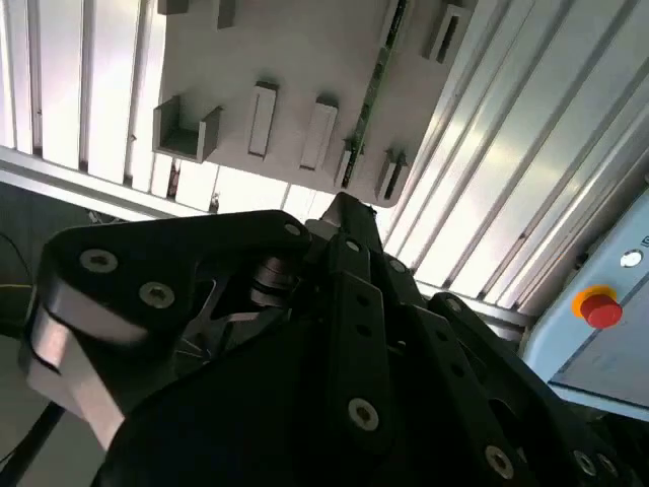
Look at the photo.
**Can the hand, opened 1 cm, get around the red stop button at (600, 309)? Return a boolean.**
False

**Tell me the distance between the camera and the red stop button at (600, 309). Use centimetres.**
33.5

